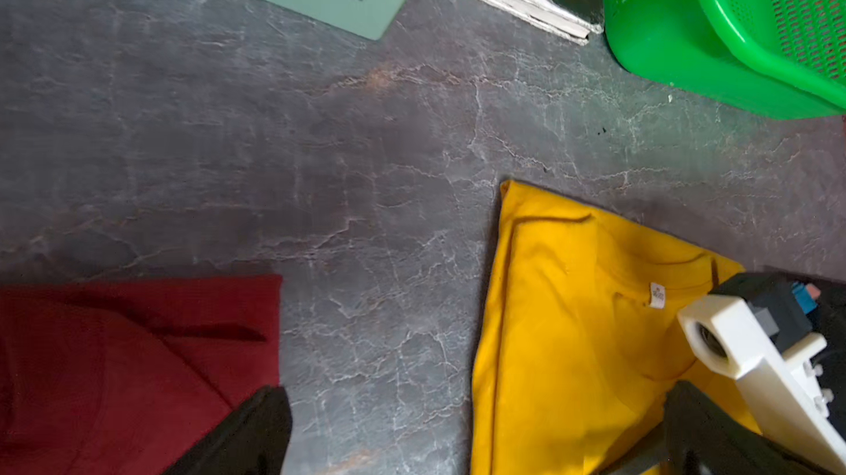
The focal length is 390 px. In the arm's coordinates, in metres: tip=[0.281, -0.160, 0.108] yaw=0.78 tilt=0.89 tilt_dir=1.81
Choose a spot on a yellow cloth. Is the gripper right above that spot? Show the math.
Yellow cloth: pixel (580, 361)
Going straight down, the gripper lands at: (356, 350)
Offset right in the image ≈ 0.134 m
Offset up in the image ≈ -0.014 m
Image right, in the arm's axes = (cos(yaw), sin(yaw)) = (cos(0.78), sin(0.78)) = (0.711, 0.703)
Image up, in the arm's axes = (-sin(yaw), cos(yaw)) = (-0.703, 0.711)
Move = offset right × image right + offset up × image up = 0.134 × (0.711, 0.703) + (-0.014) × (-0.703, 0.711) = (0.105, 0.084) m
Target = tip + move = (0.281, -0.160) + (0.105, 0.084) = (0.386, -0.076) m
Length of the move = √(0.105² + 0.084²) = 0.134 m
Lined up (within 0.02 m)? 0.134 ≥ 0.02, so no
